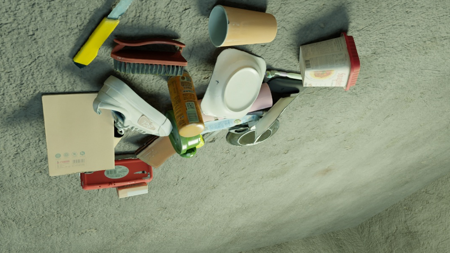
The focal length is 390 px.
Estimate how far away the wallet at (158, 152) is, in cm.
110.9
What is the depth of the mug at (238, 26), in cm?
76.4
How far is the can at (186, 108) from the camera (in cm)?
86.4
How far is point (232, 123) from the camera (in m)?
1.04
